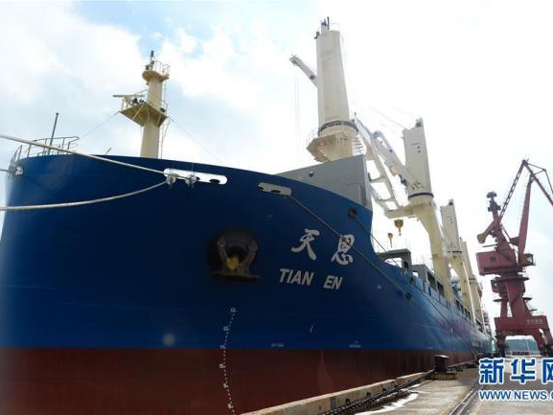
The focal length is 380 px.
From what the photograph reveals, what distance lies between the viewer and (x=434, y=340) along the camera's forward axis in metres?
17.4

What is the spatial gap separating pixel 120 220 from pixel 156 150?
31.4ft

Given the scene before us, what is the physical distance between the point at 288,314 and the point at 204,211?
3.07 metres

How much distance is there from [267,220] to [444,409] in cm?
524

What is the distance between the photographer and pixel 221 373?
7592 mm

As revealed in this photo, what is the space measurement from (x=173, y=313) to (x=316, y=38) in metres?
17.4

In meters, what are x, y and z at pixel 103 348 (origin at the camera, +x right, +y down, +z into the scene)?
(-3.11, 2.53, 6.77)

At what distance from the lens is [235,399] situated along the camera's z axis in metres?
7.60

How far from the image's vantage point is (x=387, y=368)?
11606 mm

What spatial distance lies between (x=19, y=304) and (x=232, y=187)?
14.7 feet

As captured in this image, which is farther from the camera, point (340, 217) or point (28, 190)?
point (340, 217)

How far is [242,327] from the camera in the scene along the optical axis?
26.2 ft

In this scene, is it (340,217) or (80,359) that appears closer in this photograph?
(80,359)

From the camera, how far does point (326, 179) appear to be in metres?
13.3

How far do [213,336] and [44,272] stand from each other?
11.0 ft

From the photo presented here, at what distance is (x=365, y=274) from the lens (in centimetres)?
1065

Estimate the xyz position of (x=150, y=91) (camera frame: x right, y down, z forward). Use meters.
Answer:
(-5.35, -4.94, 16.09)

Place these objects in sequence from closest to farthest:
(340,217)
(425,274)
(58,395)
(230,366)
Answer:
(58,395)
(230,366)
(340,217)
(425,274)

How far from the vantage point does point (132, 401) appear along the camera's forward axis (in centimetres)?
679

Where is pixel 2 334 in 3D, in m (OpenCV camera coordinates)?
(-4.89, 2.26, 6.72)

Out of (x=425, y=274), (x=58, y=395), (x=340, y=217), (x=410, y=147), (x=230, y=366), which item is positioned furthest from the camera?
(x=410, y=147)

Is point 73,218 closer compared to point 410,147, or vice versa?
point 73,218

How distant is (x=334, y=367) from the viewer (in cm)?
941
